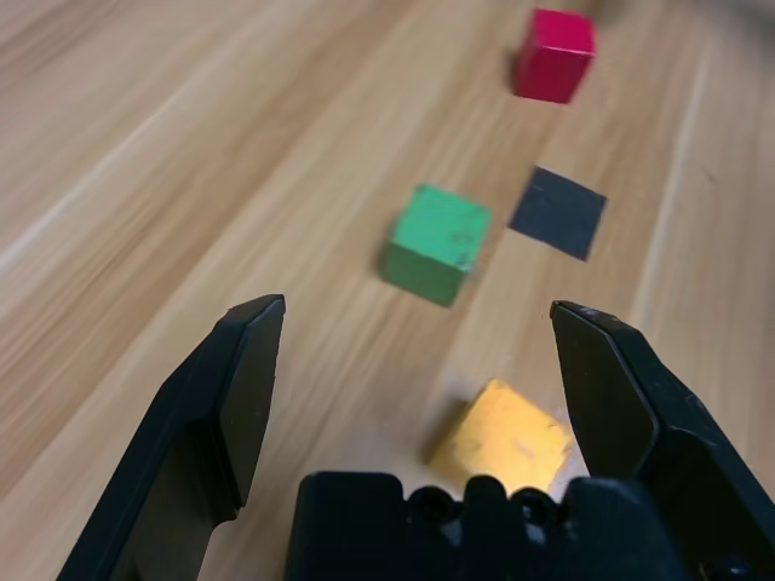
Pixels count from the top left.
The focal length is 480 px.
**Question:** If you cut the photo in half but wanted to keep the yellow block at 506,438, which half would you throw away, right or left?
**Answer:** left

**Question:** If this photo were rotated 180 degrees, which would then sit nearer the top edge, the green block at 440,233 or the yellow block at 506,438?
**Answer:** the yellow block

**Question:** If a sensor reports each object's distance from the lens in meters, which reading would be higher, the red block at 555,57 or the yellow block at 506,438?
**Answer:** the red block

